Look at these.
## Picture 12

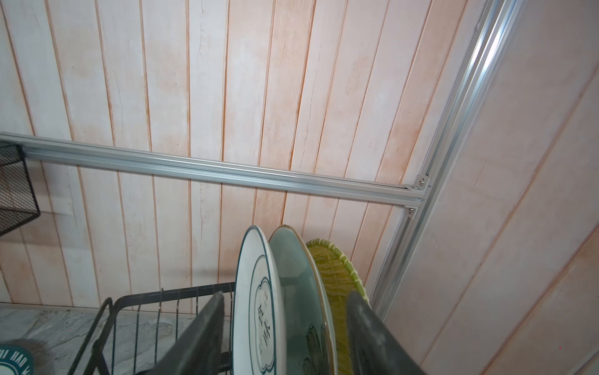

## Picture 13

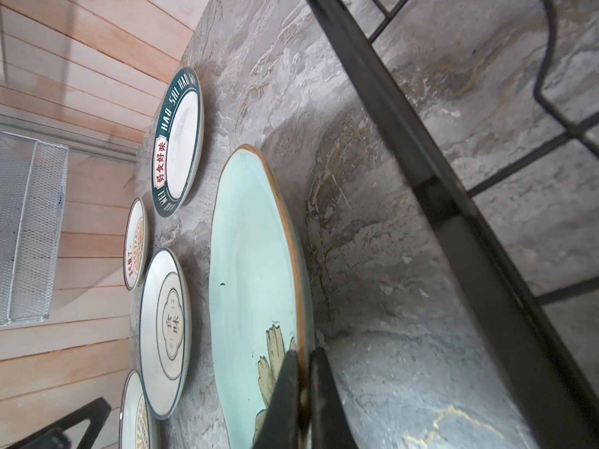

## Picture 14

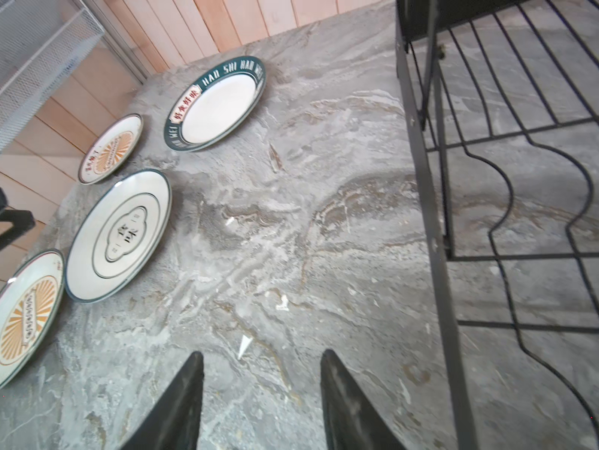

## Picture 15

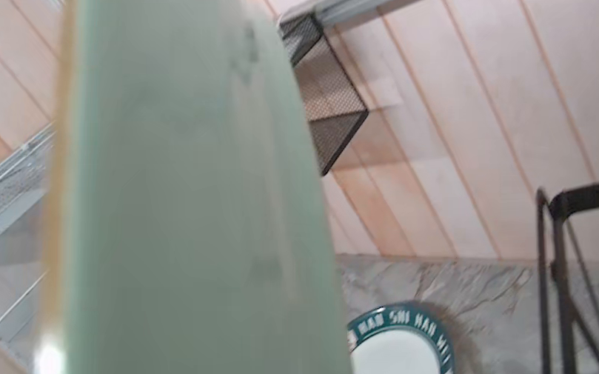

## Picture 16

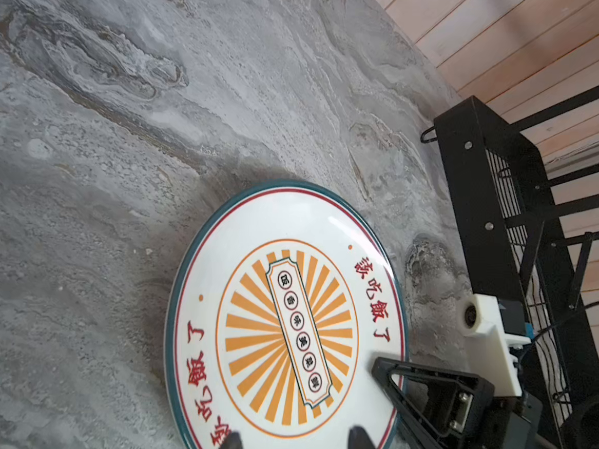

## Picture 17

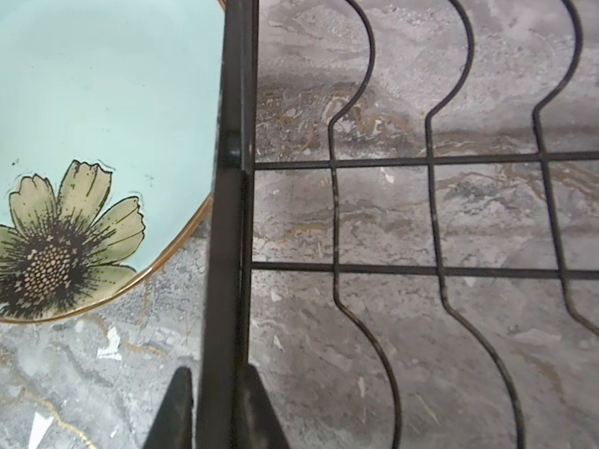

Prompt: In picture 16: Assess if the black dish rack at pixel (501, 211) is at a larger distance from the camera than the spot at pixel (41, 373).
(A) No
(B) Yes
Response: (B)

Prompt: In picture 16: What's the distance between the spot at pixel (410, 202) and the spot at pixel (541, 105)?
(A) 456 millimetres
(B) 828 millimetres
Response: (A)

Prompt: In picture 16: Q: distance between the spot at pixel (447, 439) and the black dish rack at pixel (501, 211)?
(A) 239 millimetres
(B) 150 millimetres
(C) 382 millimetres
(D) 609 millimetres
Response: (A)

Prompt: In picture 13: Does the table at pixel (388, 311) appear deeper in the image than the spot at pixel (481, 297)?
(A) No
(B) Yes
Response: (B)

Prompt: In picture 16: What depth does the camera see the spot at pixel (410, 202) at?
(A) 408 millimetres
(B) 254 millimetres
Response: (A)

